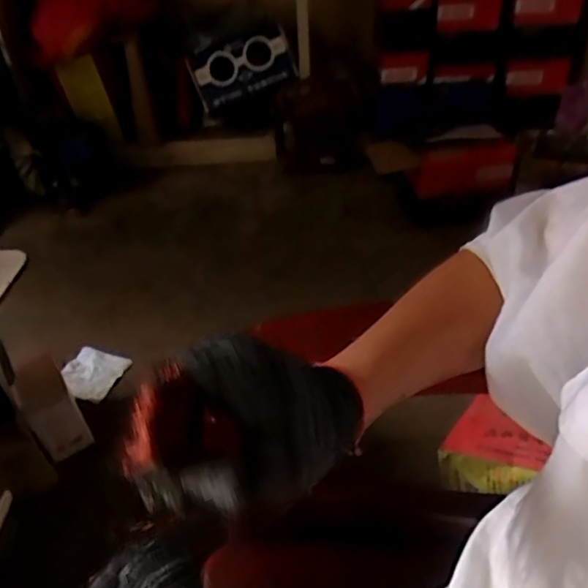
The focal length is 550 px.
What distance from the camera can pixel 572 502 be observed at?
0.945ft

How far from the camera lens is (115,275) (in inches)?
50.92

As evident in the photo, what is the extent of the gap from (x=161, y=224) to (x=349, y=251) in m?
0.63

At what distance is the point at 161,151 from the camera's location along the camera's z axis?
1.69 meters

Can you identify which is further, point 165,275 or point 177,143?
point 177,143

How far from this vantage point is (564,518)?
0.29m

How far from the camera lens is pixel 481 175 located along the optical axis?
4.810ft

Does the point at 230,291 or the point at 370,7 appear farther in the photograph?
the point at 370,7

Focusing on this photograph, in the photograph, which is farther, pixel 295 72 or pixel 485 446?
pixel 295 72

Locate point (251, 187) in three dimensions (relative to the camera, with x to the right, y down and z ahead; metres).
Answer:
(-0.133, -0.331, 1.707)

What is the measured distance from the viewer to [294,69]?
178.7 cm

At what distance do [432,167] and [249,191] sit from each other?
57.0cm

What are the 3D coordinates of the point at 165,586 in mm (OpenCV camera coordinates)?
(-48, 109, 204)

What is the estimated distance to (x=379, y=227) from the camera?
1.44 metres

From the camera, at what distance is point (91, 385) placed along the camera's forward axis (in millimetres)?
1127

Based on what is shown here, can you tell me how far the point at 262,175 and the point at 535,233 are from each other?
4.683 feet

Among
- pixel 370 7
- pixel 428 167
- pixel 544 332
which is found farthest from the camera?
pixel 370 7

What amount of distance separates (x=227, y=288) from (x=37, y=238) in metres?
0.55

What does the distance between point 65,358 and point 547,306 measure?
1.00 meters

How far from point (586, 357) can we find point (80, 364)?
107.6cm

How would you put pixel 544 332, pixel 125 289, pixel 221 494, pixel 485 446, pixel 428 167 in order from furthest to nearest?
pixel 428 167 → pixel 125 289 → pixel 485 446 → pixel 544 332 → pixel 221 494

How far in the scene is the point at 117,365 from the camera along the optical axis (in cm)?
114.6

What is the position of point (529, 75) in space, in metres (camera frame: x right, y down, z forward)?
(0.710, -0.659, 1.655)
